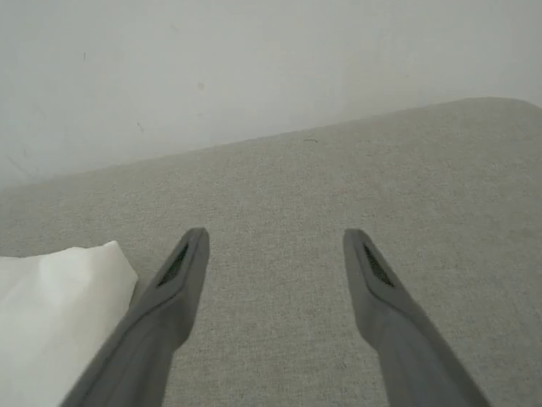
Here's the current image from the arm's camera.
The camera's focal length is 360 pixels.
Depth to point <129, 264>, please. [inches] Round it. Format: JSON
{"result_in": 13}
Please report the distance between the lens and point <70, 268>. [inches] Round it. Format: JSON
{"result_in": 10}
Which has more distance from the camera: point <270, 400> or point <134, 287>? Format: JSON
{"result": "point <134, 287>"}
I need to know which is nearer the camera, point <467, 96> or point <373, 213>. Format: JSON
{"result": "point <373, 213>"}
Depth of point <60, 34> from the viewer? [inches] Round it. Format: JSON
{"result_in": 20}
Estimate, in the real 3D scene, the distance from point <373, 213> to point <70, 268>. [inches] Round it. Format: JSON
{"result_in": 10}
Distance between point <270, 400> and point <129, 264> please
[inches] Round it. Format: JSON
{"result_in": 7}
